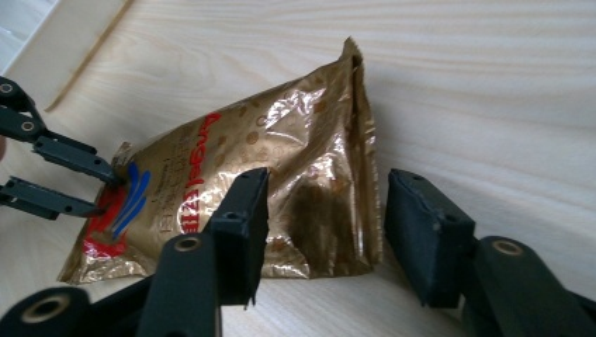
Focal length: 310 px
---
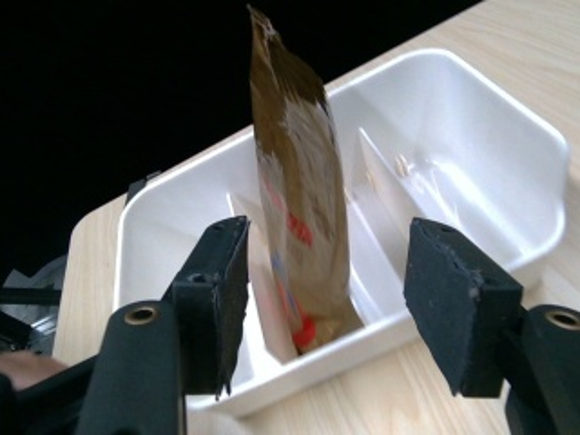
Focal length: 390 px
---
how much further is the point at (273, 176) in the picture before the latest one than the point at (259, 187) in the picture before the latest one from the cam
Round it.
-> 3 centimetres
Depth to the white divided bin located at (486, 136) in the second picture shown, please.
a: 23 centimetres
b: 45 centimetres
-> a
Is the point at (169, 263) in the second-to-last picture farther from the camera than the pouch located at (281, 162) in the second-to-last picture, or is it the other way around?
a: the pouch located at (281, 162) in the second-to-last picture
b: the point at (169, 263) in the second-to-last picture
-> a
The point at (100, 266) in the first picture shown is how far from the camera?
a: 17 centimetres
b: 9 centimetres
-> a
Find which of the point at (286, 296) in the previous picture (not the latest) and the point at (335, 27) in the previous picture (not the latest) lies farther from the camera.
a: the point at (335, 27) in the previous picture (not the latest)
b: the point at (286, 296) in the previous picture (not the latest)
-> a
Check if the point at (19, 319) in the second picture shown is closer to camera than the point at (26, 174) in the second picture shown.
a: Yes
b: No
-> b
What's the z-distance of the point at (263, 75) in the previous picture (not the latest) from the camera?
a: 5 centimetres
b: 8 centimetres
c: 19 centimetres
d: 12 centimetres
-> c
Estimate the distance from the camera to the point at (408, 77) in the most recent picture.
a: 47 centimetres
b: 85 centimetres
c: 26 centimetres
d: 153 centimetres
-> c
